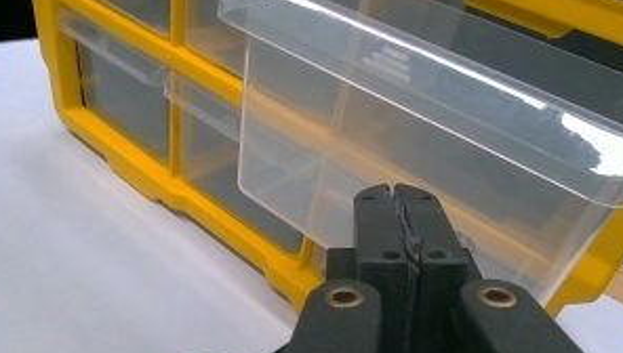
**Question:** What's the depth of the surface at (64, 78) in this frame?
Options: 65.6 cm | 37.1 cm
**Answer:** 37.1 cm

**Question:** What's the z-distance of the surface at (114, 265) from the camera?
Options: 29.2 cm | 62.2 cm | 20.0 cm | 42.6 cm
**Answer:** 29.2 cm

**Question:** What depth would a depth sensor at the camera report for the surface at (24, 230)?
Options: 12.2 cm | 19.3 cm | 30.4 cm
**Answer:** 30.4 cm

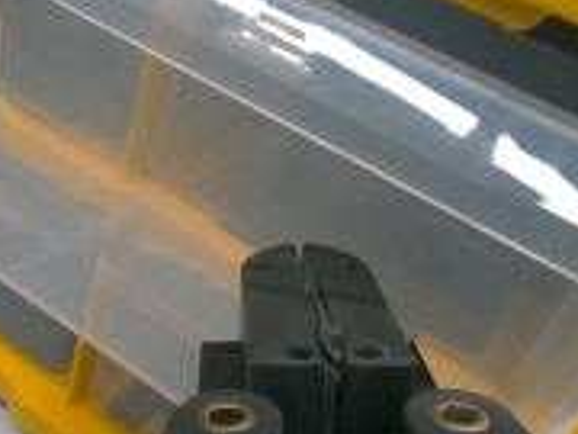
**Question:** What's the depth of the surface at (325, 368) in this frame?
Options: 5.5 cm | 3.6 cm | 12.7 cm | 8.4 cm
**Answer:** 8.4 cm

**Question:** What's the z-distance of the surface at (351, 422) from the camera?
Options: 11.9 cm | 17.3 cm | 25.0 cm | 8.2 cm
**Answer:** 8.2 cm

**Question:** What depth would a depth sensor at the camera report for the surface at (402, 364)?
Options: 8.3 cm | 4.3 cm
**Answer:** 8.3 cm

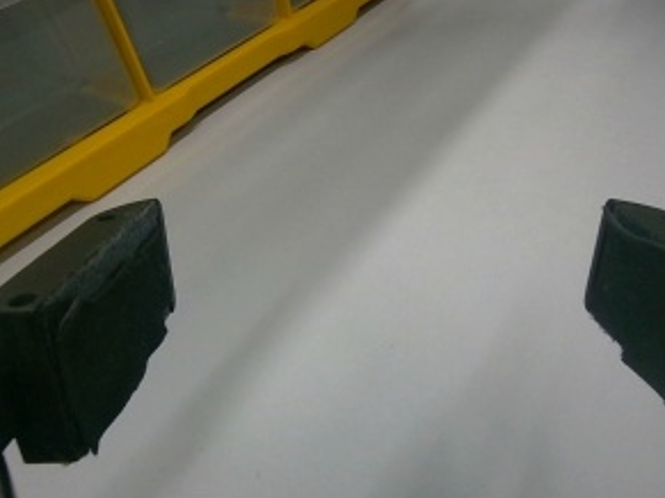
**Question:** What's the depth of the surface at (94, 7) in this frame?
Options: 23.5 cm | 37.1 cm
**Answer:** 23.5 cm

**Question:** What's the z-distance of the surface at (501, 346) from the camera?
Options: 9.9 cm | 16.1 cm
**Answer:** 16.1 cm

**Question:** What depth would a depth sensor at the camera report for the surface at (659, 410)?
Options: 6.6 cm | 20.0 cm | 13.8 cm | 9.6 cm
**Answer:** 13.8 cm

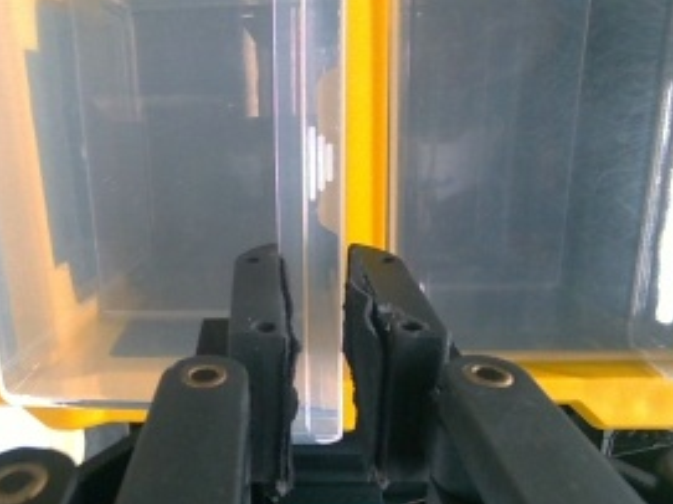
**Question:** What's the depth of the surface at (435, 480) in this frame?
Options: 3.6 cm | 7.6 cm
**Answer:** 7.6 cm

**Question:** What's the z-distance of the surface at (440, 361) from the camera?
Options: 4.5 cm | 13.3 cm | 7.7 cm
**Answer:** 7.7 cm

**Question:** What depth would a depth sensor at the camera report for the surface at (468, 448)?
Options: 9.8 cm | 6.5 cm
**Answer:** 6.5 cm

